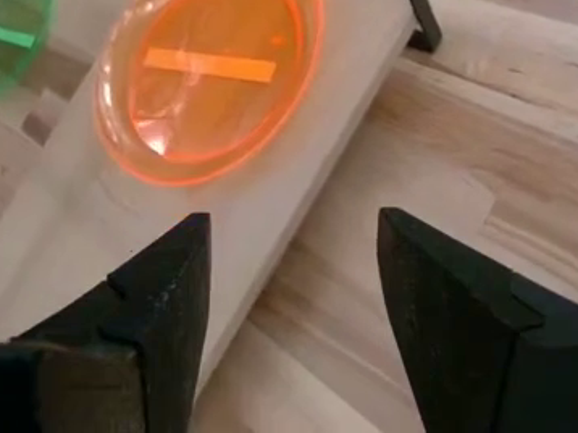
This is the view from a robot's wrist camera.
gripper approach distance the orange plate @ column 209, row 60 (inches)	8.6
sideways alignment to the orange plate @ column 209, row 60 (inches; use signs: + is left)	+1.3
